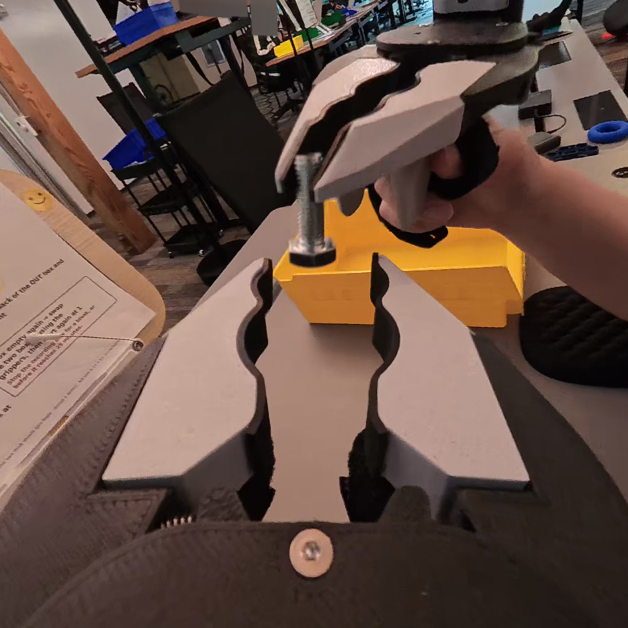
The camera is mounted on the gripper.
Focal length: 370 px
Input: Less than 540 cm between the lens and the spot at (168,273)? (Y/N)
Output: Y
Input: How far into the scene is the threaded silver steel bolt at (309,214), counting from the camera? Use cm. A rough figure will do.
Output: 12 cm.
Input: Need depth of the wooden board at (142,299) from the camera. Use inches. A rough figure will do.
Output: It's about 17 in away.
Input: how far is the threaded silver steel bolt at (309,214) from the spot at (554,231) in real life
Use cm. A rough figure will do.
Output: approx 22 cm
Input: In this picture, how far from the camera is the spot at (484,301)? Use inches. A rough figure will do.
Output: 16 in.
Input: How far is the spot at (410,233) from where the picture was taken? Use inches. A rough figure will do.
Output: Looks like 9 in.
